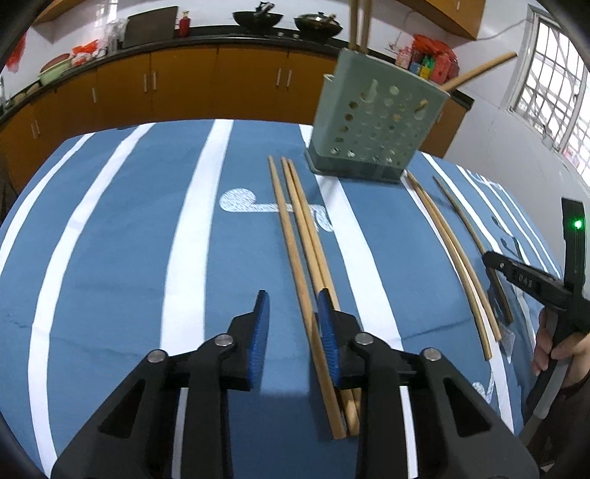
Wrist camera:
What's the depth to the point at (127, 322) (cm)? roughly 11.1 centimeters
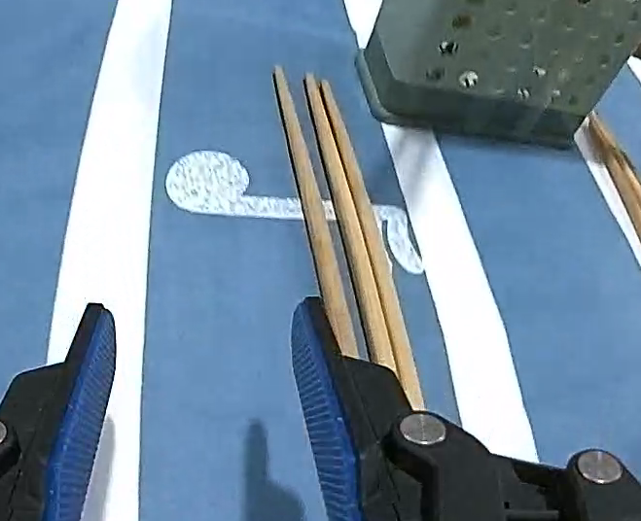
What's the depth to the point at (316, 416) (cm)? roughly 10.4 centimeters
